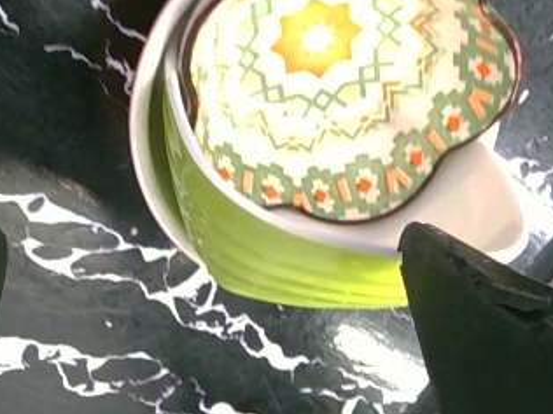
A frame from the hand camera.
Query: What is the depth value of the lime green bowl near (256, 250)? Answer in a sentence.
Result: The distance from the camera to the lime green bowl near (256, 250) is 16.9 centimetres.
Query: How distant is the spot at (473, 241) from the spot at (275, 320)? Answer in a sentence.
Result: Between the spot at (275, 320) and the spot at (473, 241), the distance is 11.8 centimetres.
Query: Distance of the spot at (217, 18) from the lens? Answer in a sentence.
Result: Along the camera's viewing axis, the spot at (217, 18) is 16.9 centimetres out.
Query: Quick one: depth of the spot at (158, 144)? Answer in a sentence.
Result: In this image, the depth of the spot at (158, 144) is roughly 18.5 centimetres.
Query: Determine the distance from the lime green bowl near (256, 250) to the flower-rimmed patterned bowl near (352, 75). Answer in a sentence.
Result: Taking depth into account, the lime green bowl near (256, 250) and the flower-rimmed patterned bowl near (352, 75) are 8.3 centimetres apart.
Query: Estimate the distance from the camera to the flower-rimmed patterned bowl near (352, 75). Answer in a sentence.
Result: The z-distance from the camera to the flower-rimmed patterned bowl near (352, 75) is 22.5 centimetres.
Query: Give me the depth of the spot at (275, 320). Answer in a sentence.
Result: The distance from the camera to the spot at (275, 320) is 29.1 centimetres.
Query: What is the depth value of the spot at (462, 110)? Answer in a sentence.
Result: From the viewpoint of this photo, the spot at (462, 110) is 21.6 centimetres away.
